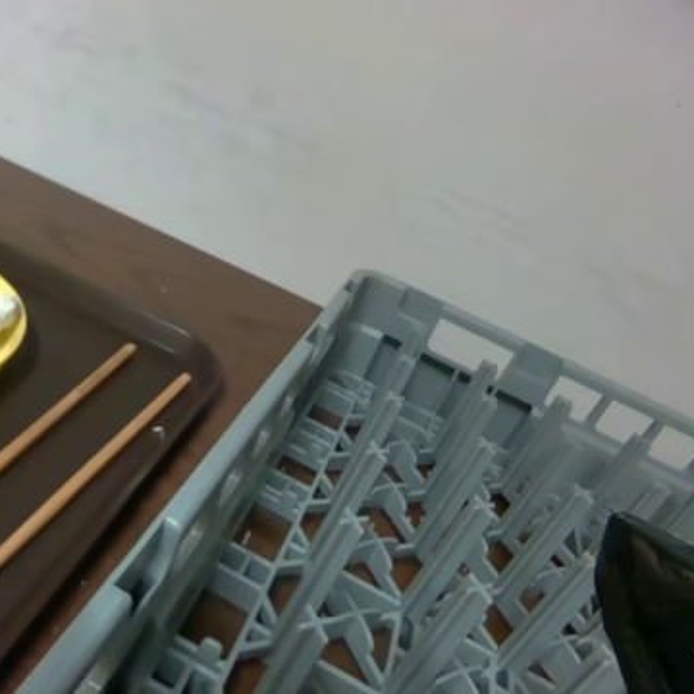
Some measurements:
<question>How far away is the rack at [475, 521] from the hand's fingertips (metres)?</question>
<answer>0.230m.</answer>
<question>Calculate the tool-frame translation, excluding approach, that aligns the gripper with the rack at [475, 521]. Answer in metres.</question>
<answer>You'd move 0.094m right and 0.130m down.</answer>
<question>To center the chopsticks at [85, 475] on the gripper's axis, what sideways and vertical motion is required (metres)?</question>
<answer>Move the gripper 0.100m left and 0.125m down.</answer>
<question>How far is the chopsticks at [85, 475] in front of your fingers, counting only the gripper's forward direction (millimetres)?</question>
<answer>The chopsticks at [85, 475] is 194mm ahead.</answer>
